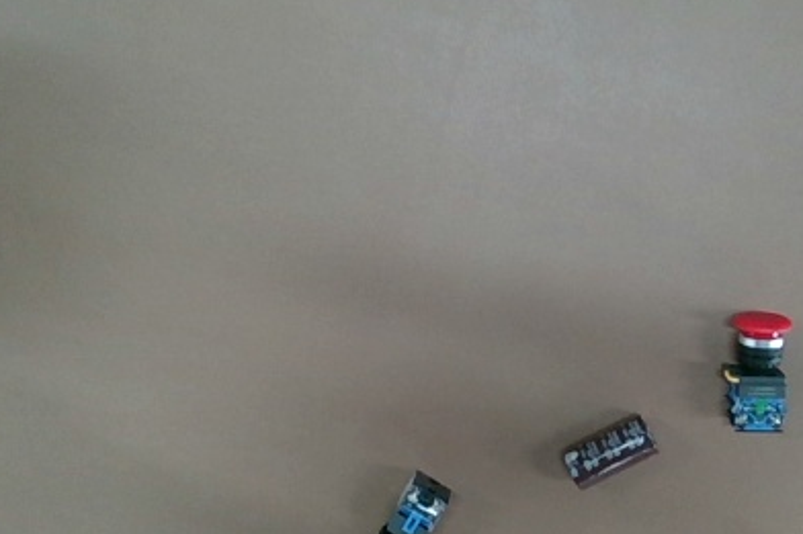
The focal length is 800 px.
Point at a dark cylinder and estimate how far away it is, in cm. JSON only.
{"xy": [605, 451], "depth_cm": 55.0}
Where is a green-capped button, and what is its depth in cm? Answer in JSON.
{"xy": [398, 528], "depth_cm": 55.5}
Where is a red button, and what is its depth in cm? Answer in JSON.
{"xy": [758, 361], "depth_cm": 53.1}
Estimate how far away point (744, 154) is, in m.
0.53
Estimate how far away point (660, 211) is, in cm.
53.8
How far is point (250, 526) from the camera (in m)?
0.60
